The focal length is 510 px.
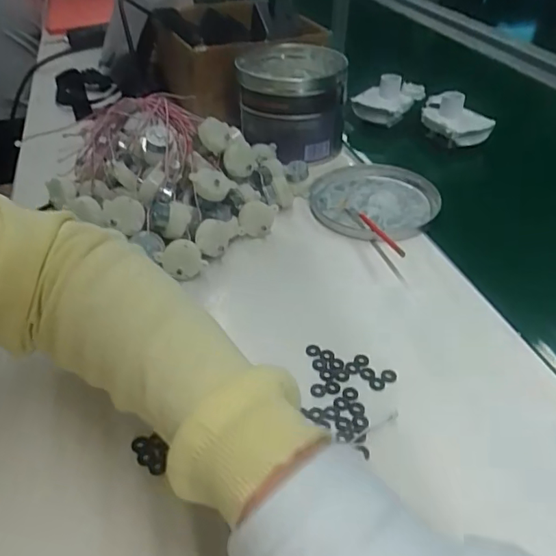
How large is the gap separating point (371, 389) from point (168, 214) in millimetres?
220

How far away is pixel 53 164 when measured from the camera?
0.52 meters

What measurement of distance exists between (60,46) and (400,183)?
670 millimetres

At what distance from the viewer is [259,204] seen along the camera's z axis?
480mm

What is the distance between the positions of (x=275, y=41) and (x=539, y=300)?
0.79 m

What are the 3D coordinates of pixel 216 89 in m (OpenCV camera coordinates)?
(-0.077, -0.235, 0.636)

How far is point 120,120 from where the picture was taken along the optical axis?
1.630 feet

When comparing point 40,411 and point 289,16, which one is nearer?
point 40,411

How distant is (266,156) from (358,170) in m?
0.11

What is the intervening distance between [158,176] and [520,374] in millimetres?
326

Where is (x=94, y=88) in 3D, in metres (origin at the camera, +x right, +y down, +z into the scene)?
(-0.274, -0.283, 0.763)

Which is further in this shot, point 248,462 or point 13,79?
point 13,79

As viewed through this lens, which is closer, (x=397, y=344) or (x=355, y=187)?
(x=397, y=344)

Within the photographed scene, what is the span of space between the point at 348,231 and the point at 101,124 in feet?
0.84

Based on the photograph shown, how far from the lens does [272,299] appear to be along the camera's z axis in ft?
1.46

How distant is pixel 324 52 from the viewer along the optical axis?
0.62 metres

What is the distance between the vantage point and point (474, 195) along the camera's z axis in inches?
41.84

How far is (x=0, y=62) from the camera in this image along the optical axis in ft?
3.31

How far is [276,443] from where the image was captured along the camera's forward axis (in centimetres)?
20.1

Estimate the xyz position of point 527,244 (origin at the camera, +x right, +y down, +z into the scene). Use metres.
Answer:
(0.544, -0.072, 1.110)

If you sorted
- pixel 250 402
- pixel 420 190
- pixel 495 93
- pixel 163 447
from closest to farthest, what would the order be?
pixel 250 402 → pixel 163 447 → pixel 420 190 → pixel 495 93

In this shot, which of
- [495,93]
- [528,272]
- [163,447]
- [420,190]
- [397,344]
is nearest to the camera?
[163,447]

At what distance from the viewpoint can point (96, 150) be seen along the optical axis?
49.6 centimetres
